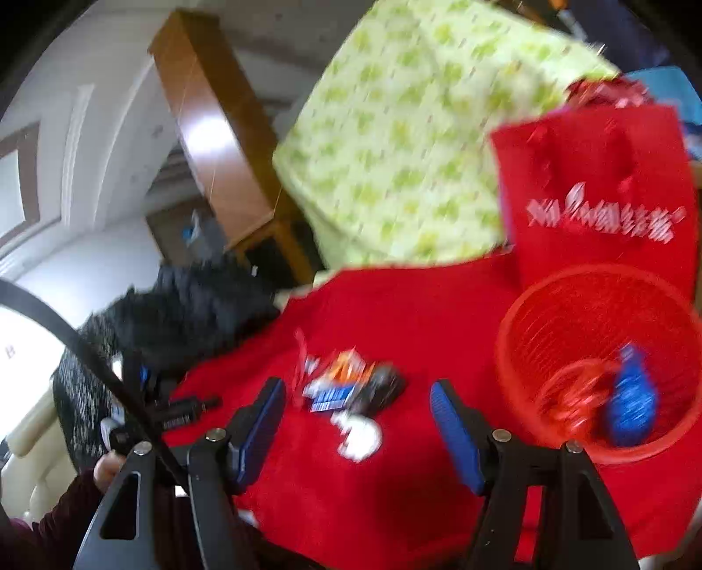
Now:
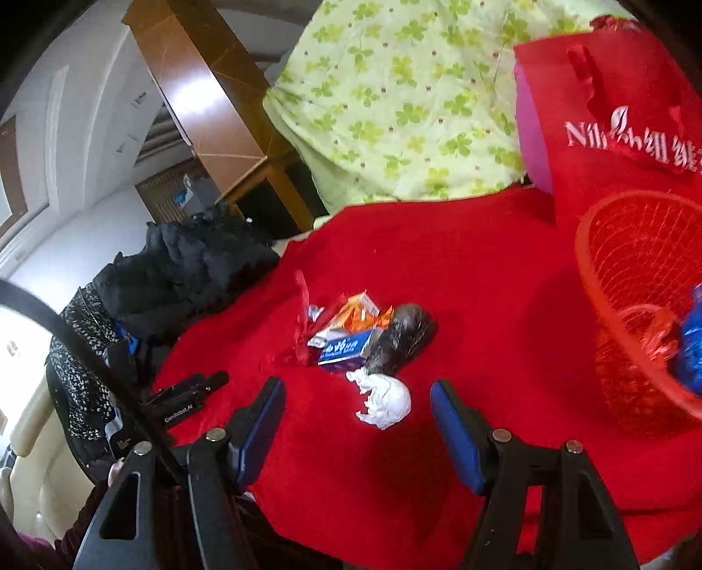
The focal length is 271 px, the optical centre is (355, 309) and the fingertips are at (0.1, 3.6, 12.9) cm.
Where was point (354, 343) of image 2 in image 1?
[340, 393]
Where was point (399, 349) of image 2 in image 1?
[374, 400]
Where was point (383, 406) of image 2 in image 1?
[359, 443]
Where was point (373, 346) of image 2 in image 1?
[354, 397]
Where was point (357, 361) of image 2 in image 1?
[342, 407]
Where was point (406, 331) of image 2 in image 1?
[381, 385]
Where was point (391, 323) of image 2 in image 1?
[370, 378]
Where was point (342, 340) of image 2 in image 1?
[332, 390]
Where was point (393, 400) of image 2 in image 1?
[368, 439]
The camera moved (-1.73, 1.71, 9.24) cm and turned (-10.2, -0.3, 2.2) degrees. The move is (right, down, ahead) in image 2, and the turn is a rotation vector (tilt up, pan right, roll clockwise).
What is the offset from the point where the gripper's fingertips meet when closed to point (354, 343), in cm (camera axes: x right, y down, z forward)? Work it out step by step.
Same point in image 1: (340, 393)
Lens distortion: small
With the camera's turn undone = (340, 393) rotated by (10.2, 0.3, -2.2) degrees = (344, 343)
Shift in x = 344 - 354 = -10 px
Pixels from centre = 344 - 355 = -11 px
Depth = (focal length * move right - pixels from centre * move ahead) / shift = (271 * (-1.73) - (-11) * 9.24) / (-10) = (-468.83 - (-101.64)) / (-10) = -367.19 / (-10) = 36.7 cm
Right of the camera = (x - centre x) * depth / focal length = (354 - 355) * 36.7 / 271 = -0.1 cm
Down from the camera = (y - centre y) * depth / focal length = (343 - 309) * 36.7 / 271 = 4.6 cm
Offset = (right, down, depth) - fingertips = (-0.1, 4.6, 36.7) - (0.1, 3.6, 12.9) = (-0.2, 1.0, 23.8) cm
If I closed now, would that point be between the fingertips? no
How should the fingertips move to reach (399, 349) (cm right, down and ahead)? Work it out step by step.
Same point in image 1: (374, 400)
Lens distortion: small
With the camera's turn undone = (374, 400) rotated by (10.2, 0.3, -2.2) degrees = (377, 348)
Shift in x = 377 - 399 = -22 px
Pixels from centre = 377 - 355 = 22 px
Depth = (focal length * move right - pixels from centre * move ahead) / shift = (271 * (-1.73) - 22 * 9.24) / (-22) = (-468.83 - 203.28) / (-22) = -672.11 / (-22) = 30.6 cm
Right of the camera = (x - centre x) * depth / focal length = (399 - 355) * 30.6 / 271 = 5.0 cm
Down from the camera = (y - centre y) * depth / focal length = (349 - 309) * 30.6 / 271 = 4.5 cm
Offset = (right, down, depth) - fingertips = (5.0, 4.5, 30.6) - (0.1, 3.6, 12.9) = (4.9, 0.9, 17.7) cm
If I closed now, would that point be between the fingertips? no
